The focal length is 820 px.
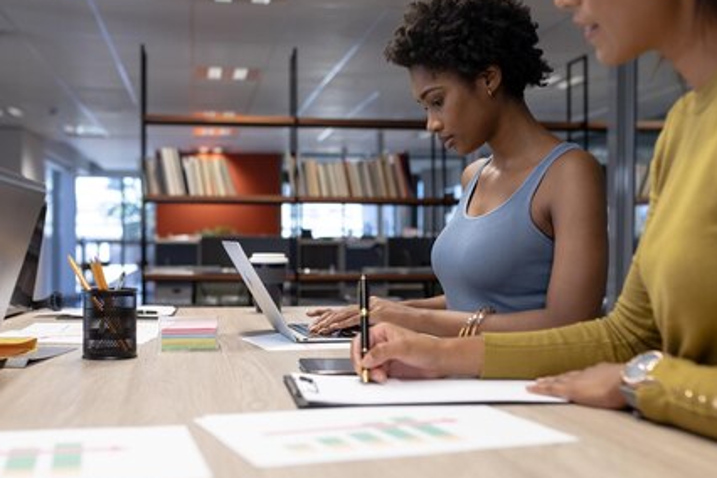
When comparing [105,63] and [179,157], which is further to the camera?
[105,63]

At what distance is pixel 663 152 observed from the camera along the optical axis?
1104 mm

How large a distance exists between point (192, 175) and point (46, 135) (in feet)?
25.4

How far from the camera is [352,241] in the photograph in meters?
7.57

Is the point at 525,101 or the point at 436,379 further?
the point at 525,101

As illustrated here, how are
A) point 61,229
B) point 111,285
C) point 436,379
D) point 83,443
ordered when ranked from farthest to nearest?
point 61,229
point 111,285
point 436,379
point 83,443

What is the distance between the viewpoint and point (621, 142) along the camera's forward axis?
5.11m

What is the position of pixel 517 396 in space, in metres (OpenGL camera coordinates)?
(0.19, -0.19, -0.99)

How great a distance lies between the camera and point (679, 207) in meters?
0.90

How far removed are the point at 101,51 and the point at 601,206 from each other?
589 centimetres

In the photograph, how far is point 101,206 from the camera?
53.9 ft

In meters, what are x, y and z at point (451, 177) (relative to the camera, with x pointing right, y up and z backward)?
(1.79, 1.18, -15.85)

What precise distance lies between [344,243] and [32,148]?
6.31 metres

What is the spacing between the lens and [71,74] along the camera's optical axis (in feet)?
25.0

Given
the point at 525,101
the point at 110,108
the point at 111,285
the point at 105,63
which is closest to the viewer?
the point at 111,285

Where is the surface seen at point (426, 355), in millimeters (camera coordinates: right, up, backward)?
(90, -155, -1089)

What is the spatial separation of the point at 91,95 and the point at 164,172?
409 cm

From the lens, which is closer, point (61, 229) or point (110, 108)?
point (110, 108)

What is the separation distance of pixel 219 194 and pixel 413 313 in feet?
12.2

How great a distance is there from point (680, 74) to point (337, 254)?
5532 mm

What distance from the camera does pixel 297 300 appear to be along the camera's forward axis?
4.95 m

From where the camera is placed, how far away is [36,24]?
5.90 metres

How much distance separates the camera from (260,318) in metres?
2.10
